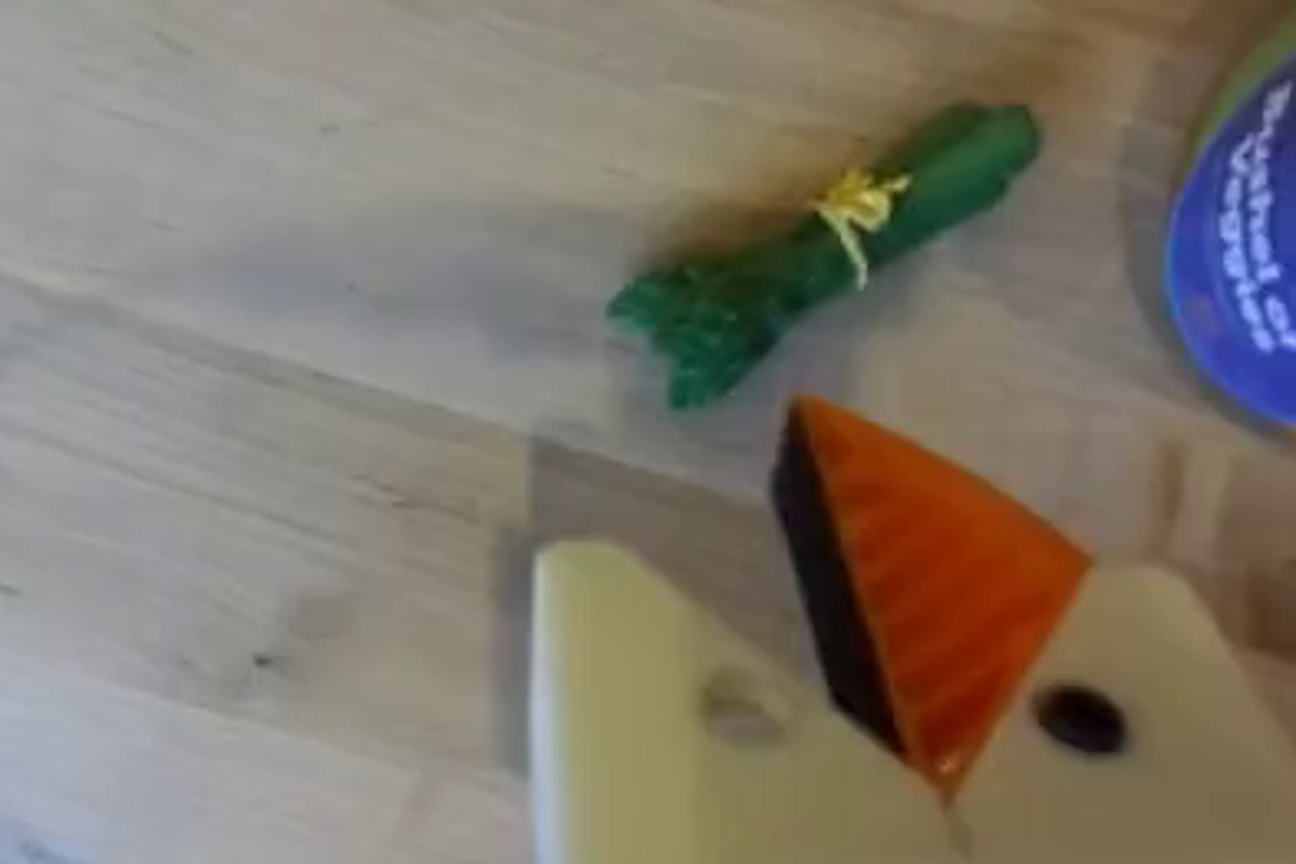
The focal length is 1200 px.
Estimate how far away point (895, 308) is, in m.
0.310
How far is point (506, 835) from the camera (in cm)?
30.4
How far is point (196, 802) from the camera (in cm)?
30.7
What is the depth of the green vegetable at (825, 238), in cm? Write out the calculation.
Physical span: about 11.0 cm
Edges: (656, 351), (1024, 106)
Span in pixels = sqrt((1024 - 656)^2 + (351 - 106)^2) = 442 px
Depth = focal length * physical span / span in pixels = 1200 * 11.0 / 442 = 29.9 cm
